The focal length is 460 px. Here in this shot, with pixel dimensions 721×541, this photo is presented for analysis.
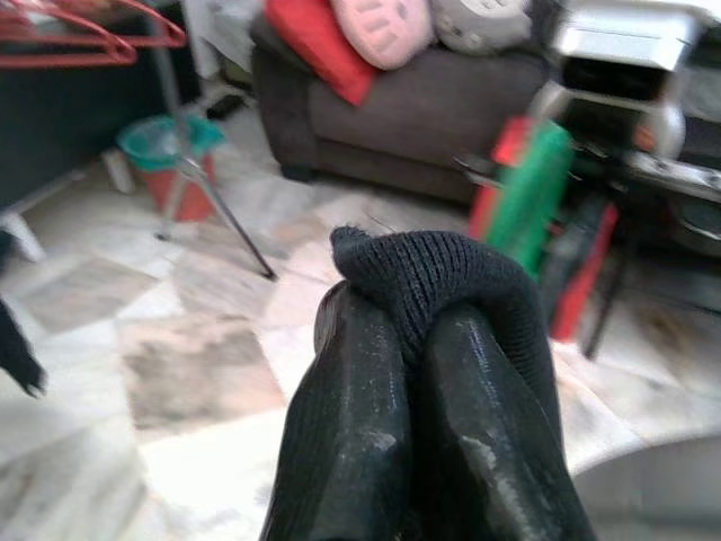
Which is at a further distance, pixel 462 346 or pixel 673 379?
pixel 673 379

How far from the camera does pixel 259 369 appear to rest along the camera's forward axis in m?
1.06

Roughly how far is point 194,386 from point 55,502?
313 millimetres

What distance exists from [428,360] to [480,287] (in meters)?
0.02

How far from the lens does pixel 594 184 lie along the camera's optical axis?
0.19m

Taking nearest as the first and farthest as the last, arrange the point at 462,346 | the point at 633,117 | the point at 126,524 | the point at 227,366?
the point at 462,346 < the point at 633,117 < the point at 126,524 < the point at 227,366

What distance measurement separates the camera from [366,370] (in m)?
0.06

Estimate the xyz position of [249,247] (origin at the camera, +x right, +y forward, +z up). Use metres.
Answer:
(-0.314, 1.235, 0.063)

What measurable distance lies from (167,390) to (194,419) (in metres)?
0.10

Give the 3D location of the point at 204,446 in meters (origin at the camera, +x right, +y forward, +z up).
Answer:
(-0.329, 0.927, -0.362)

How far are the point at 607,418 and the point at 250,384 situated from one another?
79.9 cm

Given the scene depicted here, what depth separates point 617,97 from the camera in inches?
6.61

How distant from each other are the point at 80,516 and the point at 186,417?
9.46 inches

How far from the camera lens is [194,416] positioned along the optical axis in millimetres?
969

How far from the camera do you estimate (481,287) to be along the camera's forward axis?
0.254 feet

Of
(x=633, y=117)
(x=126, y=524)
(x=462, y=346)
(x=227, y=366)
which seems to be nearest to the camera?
(x=462, y=346)

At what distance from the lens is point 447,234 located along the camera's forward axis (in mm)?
77

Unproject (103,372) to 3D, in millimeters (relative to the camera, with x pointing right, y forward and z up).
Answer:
(-595, 1024, -232)

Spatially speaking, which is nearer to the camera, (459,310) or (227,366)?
(459,310)

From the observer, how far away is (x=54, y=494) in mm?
852

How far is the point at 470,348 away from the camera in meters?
0.07

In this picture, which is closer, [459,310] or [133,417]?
[459,310]

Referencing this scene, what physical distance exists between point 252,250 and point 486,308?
120.4cm
